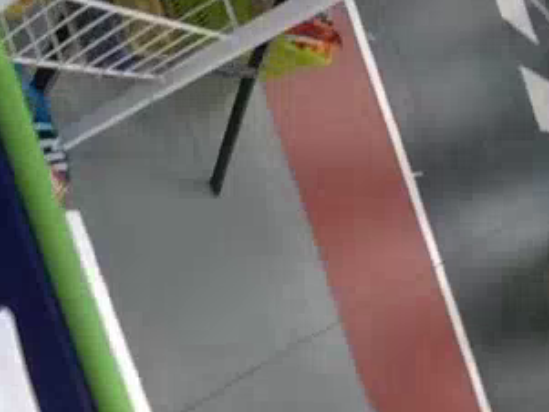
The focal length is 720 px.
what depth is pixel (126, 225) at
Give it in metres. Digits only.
1.21
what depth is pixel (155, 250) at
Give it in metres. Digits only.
1.25
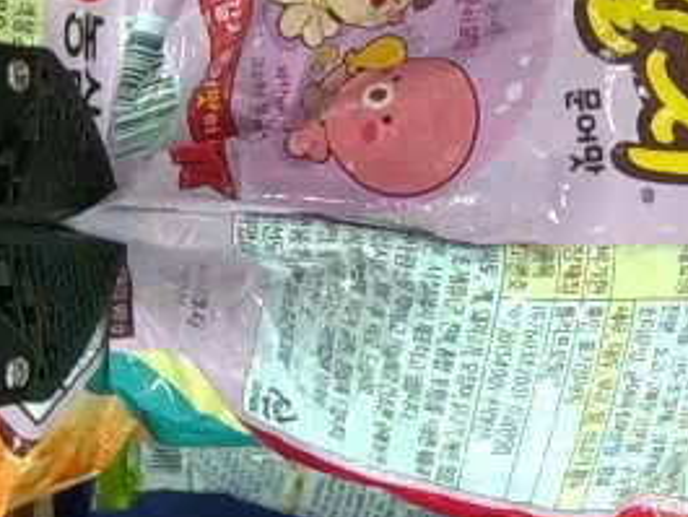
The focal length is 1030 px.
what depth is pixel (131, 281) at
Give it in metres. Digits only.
0.16
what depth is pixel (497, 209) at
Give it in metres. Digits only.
0.14
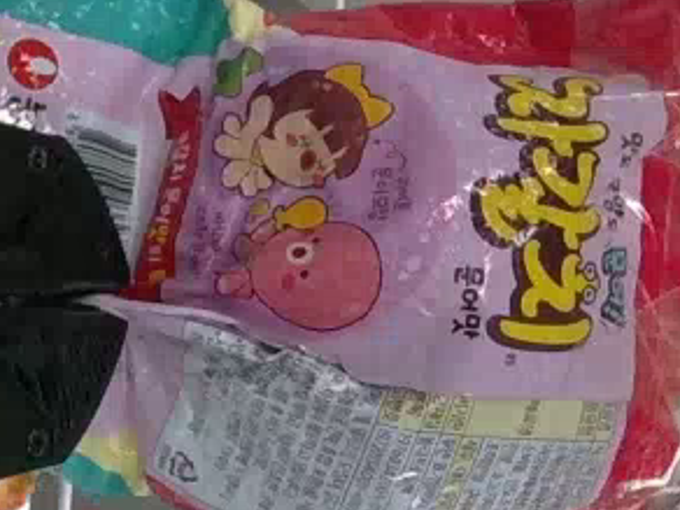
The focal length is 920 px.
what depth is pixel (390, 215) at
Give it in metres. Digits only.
0.18
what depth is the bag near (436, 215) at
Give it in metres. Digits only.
0.18
